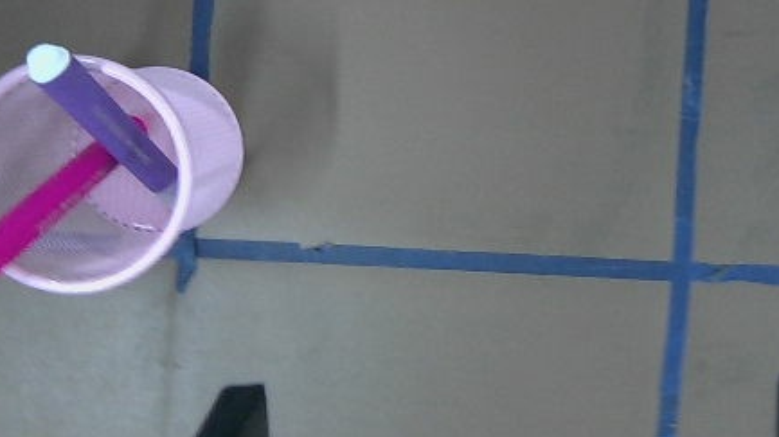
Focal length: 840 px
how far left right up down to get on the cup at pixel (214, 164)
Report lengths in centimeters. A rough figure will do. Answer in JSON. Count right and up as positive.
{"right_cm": -12, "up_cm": 1}
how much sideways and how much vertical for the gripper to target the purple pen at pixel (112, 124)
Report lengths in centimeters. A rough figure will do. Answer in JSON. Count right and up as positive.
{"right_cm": -15, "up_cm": 3}
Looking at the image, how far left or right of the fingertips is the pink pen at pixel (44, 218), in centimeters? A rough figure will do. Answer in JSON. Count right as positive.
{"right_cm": -17}
